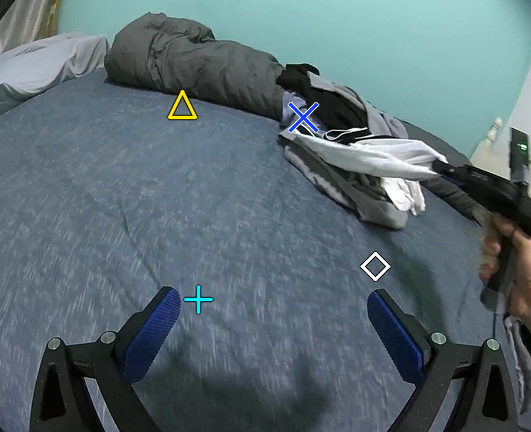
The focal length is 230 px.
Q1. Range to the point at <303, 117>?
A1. 23.9 inches.

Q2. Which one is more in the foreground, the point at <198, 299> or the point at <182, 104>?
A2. The point at <198, 299>.

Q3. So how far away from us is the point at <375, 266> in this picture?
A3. 13.7 inches.

